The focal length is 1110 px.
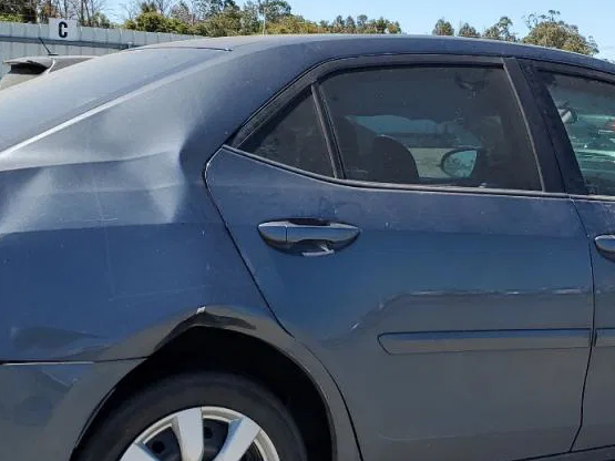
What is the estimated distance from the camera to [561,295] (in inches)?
139

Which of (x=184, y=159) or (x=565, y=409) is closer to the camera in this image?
(x=184, y=159)

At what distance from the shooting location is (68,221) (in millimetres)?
2861

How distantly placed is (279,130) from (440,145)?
58 centimetres

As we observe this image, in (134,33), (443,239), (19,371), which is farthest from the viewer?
(134,33)

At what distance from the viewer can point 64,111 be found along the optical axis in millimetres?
3188

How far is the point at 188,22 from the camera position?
38.0 meters

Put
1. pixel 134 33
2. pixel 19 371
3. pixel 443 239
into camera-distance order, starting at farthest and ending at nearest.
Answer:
1. pixel 134 33
2. pixel 443 239
3. pixel 19 371

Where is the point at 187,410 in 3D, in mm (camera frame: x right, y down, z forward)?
(-319, 482, 2960)

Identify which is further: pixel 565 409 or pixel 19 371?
pixel 565 409

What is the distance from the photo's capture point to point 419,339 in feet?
10.8

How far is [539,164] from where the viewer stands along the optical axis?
3.66 m

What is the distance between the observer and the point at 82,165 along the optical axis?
2.98 metres

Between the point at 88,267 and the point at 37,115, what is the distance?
604mm

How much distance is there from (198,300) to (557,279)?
1234 mm

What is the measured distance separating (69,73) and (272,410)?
1349mm

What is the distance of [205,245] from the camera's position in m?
3.00

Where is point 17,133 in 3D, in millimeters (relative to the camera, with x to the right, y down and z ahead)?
(-798, -265, 3116)

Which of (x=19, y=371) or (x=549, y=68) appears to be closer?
(x=19, y=371)

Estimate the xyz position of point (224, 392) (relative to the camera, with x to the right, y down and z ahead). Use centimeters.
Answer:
(-22, 44, 301)

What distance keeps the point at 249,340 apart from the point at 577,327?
1.14m

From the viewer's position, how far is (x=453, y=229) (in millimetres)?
3376

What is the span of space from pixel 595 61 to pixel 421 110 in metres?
0.86
